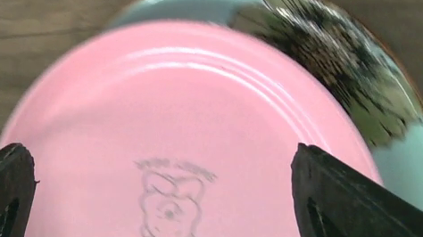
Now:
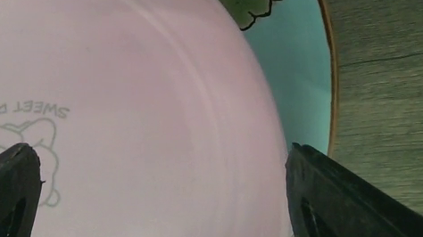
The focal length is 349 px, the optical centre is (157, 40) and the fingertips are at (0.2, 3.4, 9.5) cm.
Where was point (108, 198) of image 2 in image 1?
out of view
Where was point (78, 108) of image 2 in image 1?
[225, 177]
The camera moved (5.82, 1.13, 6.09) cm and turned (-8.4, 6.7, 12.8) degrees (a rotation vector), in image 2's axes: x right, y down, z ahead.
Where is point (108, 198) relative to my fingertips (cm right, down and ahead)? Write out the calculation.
In image 1: out of view, so can't triangulate
Depth ≈ 13.4 cm
Right of the camera = (x - centre x) * depth / focal length = (108 - 157) * 13.4 / 349 = -1.9 cm
Down from the camera = (y - centre y) * depth / focal length = (198 - 40) * 13.4 / 349 = 6.1 cm
Offset = (right, down, depth) - fingertips = (-1.9, 6.1, 13.4) - (0.2, 3.4, 9.5) = (-2.1, 2.7, 3.9) cm
Between the fingers? no
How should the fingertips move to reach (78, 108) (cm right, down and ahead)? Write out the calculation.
In image 1: (225, 177)
Lens distortion: small
With the camera's turn undone = (225, 177) rotated by (8.4, -6.7, -12.8) degrees = (203, 106)
Parallax in x = 203 - 78 = 125 px
Pixels from centre = 203 - 157 = 46 px
Depth = (focal length * move right - pixels from centre * move ahead) / parallax = (349 * 5.82 - 46 * 6.09) / 125 = (2031.18 - 280.14) / 125 = 1751.04 / 125 = 14.0 cm
Right of the camera = (x - centre x) * depth / focal length = (78 - 157) * 14.0 / 349 = -3.2 cm
Down from the camera = (y - centre y) * depth / focal length = (108 - 40) * 14.0 / 349 = 2.7 cm
Offset = (right, down, depth) - fingertips = (-3.2, 2.7, 14.0) - (0.2, 3.4, 9.5) = (-3.4, -0.7, 4.5) cm
Between the fingers? no
